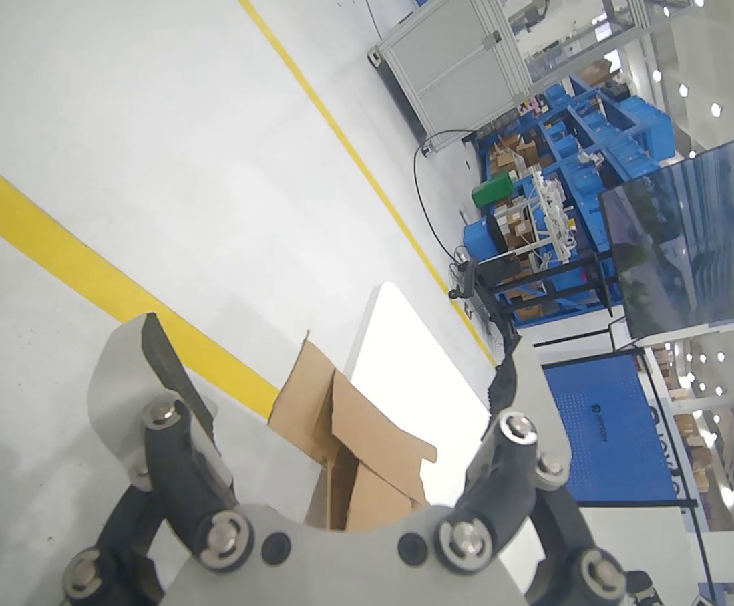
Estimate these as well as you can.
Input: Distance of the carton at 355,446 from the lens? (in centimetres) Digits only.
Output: 25
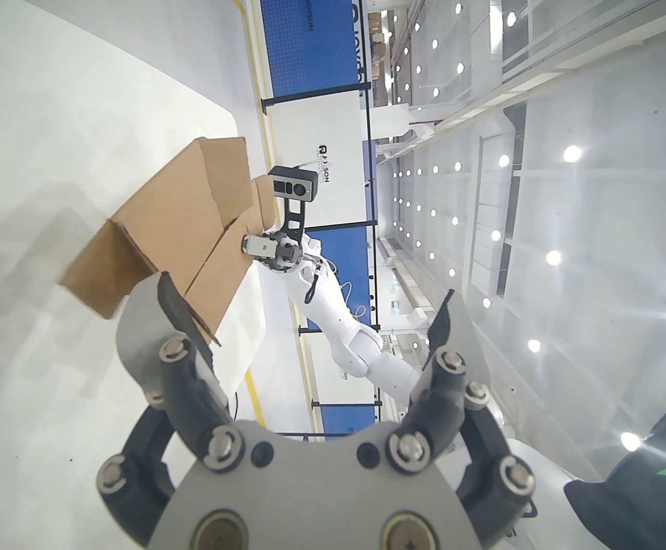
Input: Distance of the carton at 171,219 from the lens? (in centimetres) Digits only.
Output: 16
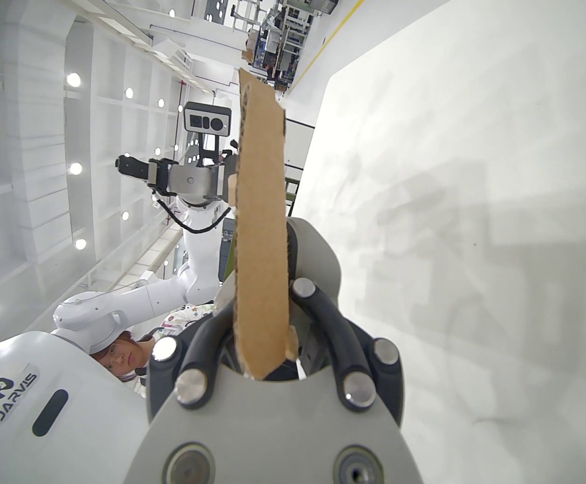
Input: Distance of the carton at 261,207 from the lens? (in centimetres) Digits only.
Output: 8
